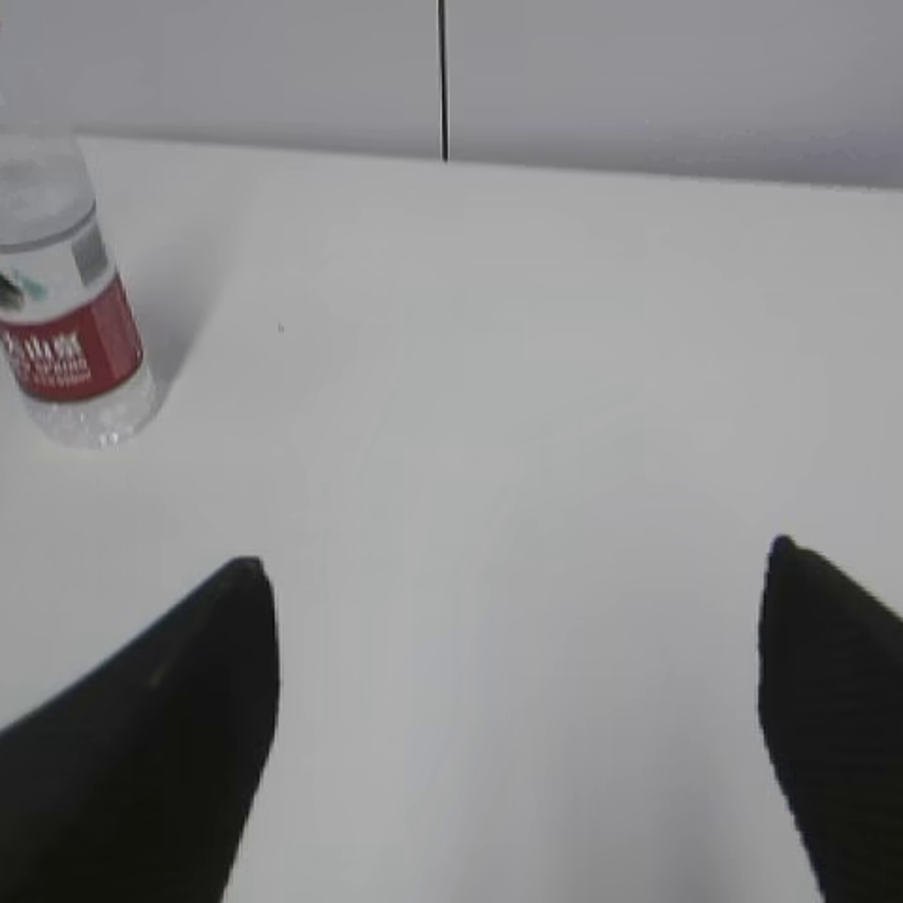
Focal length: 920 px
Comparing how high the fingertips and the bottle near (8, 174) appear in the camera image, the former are lower.
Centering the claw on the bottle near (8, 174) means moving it 8.1 in to the left and 0.2 in up.
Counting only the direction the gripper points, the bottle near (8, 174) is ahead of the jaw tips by 11.8 in.
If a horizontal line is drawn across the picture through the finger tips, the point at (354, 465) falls above it.
